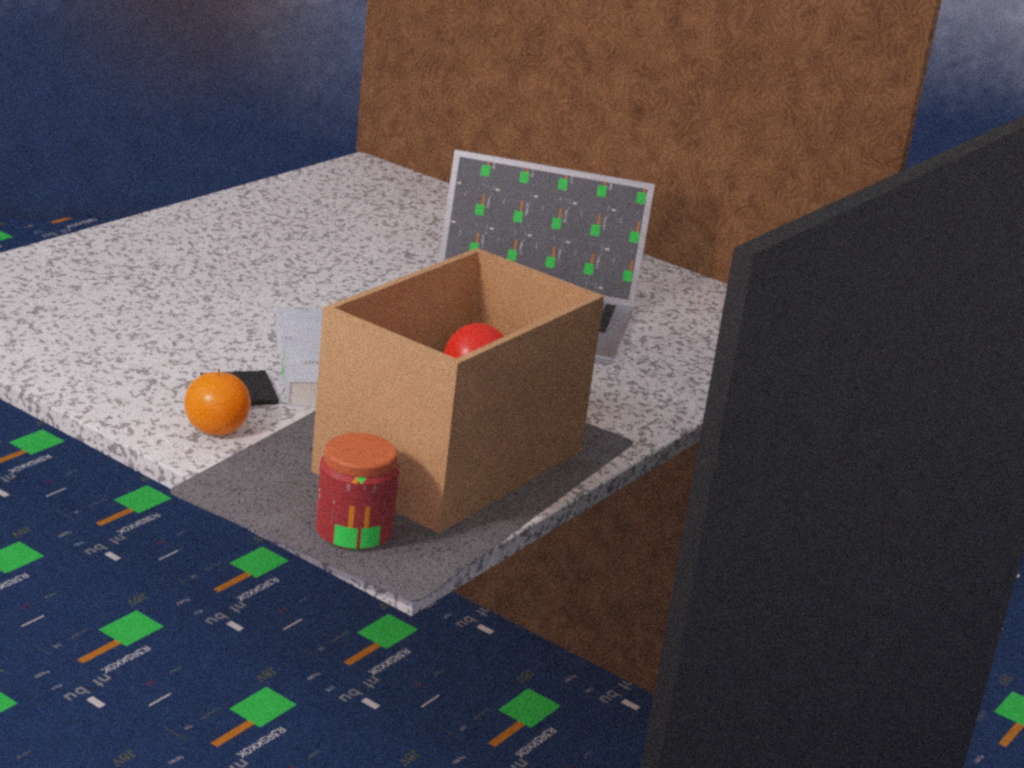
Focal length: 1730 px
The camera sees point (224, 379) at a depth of 2.16m.
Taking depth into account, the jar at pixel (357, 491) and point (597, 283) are 0.86m apart.
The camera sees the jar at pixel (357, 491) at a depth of 1.93m.
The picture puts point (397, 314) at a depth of 2.14m.
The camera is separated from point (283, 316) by 2.44m.
